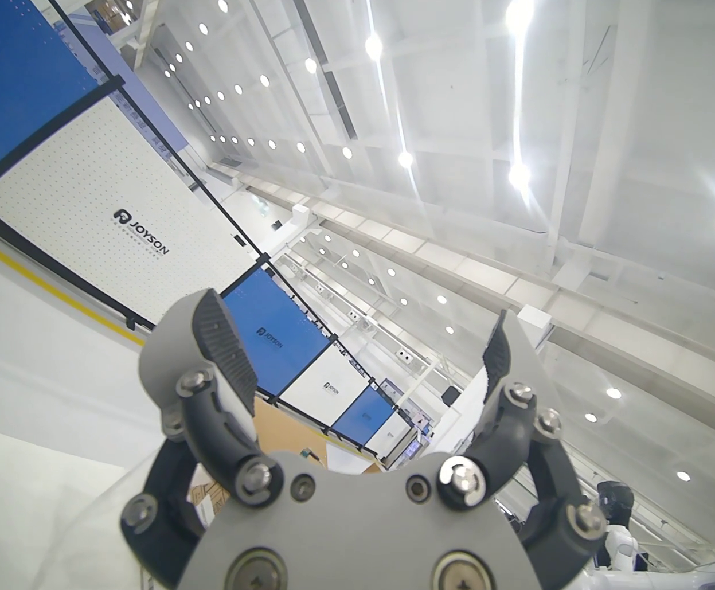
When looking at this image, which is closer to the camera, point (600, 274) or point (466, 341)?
point (600, 274)

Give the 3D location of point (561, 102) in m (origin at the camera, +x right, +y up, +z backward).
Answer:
(4.614, 4.368, -5.761)

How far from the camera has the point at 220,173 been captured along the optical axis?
16026 millimetres

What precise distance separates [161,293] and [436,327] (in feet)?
38.05

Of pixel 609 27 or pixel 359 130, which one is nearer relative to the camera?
pixel 609 27

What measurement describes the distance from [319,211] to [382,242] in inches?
159.02

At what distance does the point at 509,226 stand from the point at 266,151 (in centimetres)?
1276.5

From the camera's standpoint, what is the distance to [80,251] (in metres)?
1.76

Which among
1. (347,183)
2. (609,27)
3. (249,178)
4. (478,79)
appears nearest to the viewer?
(609,27)

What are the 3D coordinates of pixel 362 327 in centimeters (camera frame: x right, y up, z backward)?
(26.6, -151.1, -1271.5)

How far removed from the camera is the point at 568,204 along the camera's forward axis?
7.05m

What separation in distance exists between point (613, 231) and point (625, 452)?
23.453 ft

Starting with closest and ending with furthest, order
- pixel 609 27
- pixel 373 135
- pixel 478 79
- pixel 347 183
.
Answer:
pixel 609 27 → pixel 478 79 → pixel 373 135 → pixel 347 183

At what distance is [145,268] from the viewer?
6.664 ft

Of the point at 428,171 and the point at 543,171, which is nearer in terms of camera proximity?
the point at 543,171

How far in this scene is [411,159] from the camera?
957.1 centimetres

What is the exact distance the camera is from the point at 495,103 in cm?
678.6

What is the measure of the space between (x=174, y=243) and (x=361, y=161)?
1042.2 cm

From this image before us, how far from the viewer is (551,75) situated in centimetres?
555.5

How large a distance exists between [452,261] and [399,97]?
560.0 cm

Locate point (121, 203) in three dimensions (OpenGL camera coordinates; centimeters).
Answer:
(-158.8, 61.7, -178.6)

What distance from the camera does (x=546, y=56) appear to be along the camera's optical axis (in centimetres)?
537.3

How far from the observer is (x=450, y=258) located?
9.84 meters
